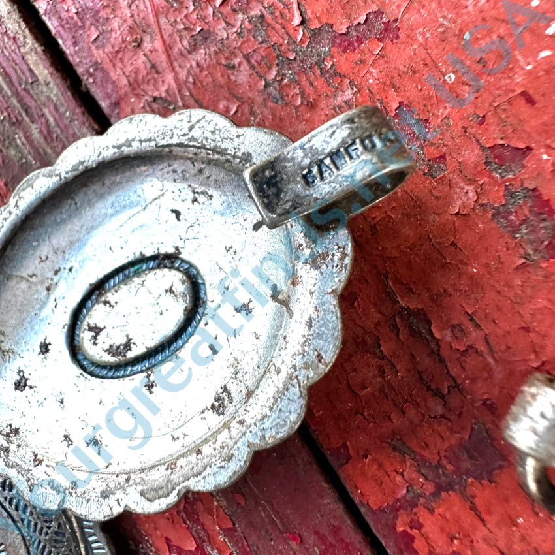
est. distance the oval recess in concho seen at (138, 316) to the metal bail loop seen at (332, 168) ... 0.03 m
